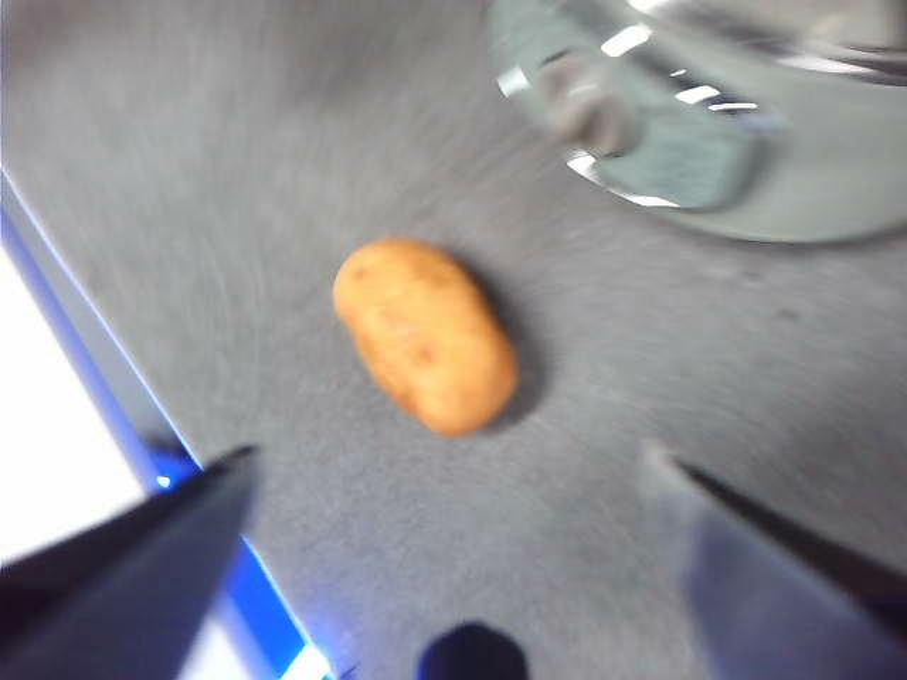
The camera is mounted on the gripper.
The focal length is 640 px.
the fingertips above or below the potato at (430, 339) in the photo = below
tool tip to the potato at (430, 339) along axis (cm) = 14.2
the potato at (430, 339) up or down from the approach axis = down
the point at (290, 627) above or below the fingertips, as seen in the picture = below
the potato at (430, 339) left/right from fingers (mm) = left: 15
